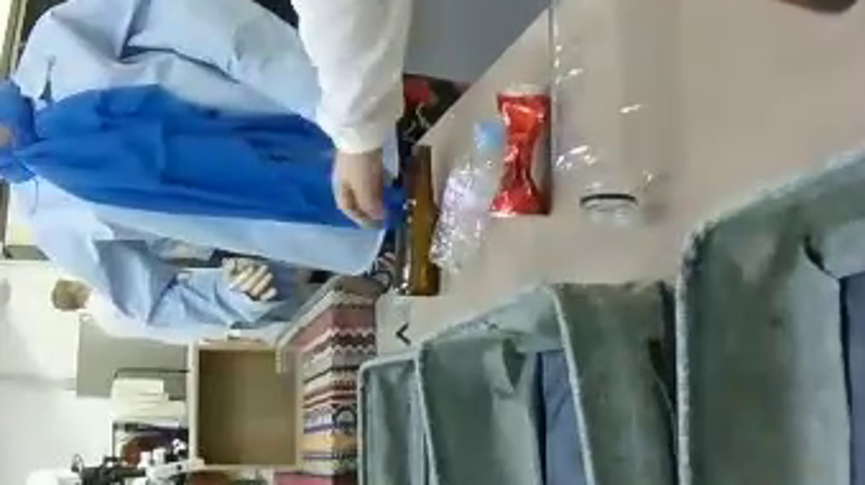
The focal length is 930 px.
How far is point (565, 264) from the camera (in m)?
0.82
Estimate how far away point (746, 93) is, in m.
0.56
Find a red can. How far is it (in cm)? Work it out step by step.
Location: (526, 108)
Edge pixels: (520, 88), (520, 213)
Span in pixels = 213 - 88 = 125 px
Actual span ~ 11.8 cm
Distance from the camera = focal length * actual span / span in pixels = 930 * 11.8 / 125 = 87.8 cm
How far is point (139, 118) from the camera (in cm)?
128.1
